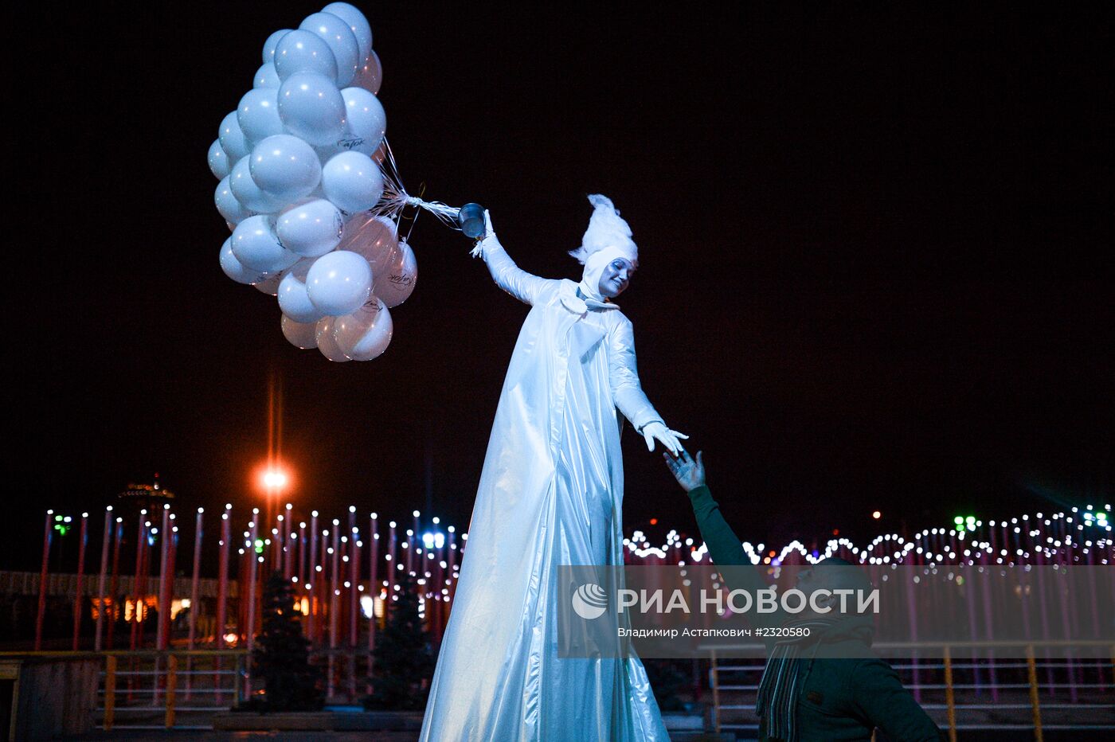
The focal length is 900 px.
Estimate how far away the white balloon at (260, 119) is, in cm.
371.1
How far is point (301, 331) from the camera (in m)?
4.14
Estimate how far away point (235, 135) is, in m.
3.96
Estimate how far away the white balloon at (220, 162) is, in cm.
415.6
